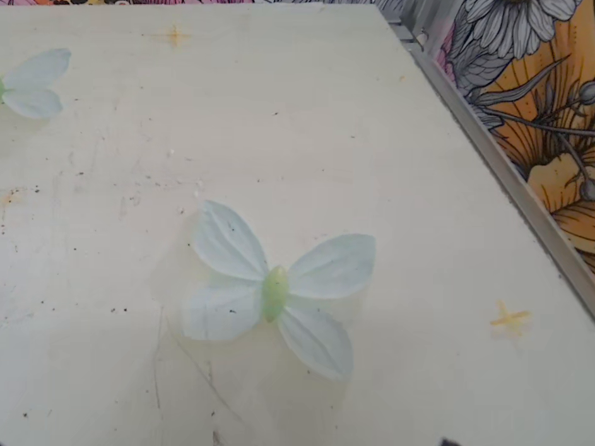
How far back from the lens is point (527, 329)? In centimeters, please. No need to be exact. 24 cm from the camera.
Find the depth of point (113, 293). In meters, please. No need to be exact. About 0.20 m from the camera.
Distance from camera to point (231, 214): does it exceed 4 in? yes
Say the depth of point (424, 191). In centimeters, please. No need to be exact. The camera is 29 cm from point (424, 191).
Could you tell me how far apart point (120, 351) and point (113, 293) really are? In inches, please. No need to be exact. That's roughly 1 in.
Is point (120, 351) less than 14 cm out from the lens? no
